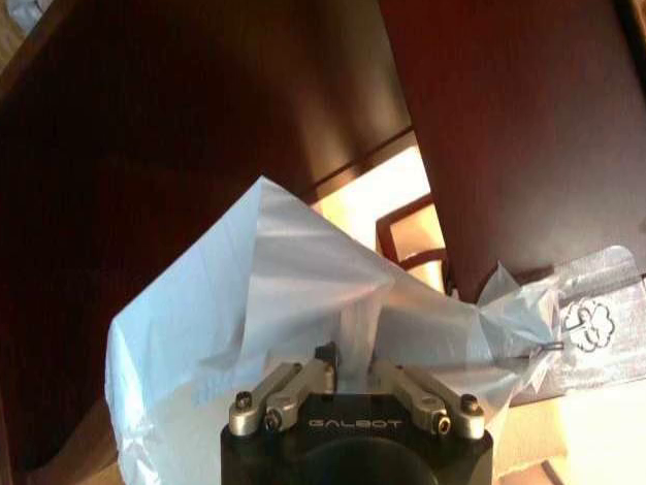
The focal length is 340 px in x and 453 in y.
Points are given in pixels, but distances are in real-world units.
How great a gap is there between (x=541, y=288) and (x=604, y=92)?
9.3 centimetres

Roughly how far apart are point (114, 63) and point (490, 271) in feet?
1.597

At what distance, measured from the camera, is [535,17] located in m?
0.212

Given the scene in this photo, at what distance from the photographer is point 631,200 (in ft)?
0.620

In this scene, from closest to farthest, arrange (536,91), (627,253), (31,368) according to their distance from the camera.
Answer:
(627,253)
(536,91)
(31,368)

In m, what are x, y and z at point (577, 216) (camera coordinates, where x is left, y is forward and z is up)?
(-0.156, 0.202, 0.012)

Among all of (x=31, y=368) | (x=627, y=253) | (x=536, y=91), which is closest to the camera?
(x=627, y=253)

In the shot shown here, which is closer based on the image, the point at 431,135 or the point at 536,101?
the point at 536,101

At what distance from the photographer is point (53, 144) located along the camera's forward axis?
0.543 meters

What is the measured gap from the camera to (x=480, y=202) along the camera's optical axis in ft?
0.758

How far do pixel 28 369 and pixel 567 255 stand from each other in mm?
594

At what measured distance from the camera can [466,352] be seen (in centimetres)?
21.3

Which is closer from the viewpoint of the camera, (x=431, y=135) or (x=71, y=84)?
(x=431, y=135)

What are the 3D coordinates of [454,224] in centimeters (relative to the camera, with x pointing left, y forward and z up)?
(-9.4, 23.9, 1.0)

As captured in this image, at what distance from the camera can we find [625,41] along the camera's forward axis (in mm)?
189

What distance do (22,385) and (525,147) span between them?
0.592 m

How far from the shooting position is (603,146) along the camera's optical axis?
19.5 centimetres

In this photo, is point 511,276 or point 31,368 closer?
point 511,276

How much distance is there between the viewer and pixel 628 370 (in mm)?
188

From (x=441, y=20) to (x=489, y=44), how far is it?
0.122 ft

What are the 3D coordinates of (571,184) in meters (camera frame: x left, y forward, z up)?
(-0.153, 0.204, 0.027)

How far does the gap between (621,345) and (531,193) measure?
82 mm

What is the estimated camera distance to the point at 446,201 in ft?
0.789
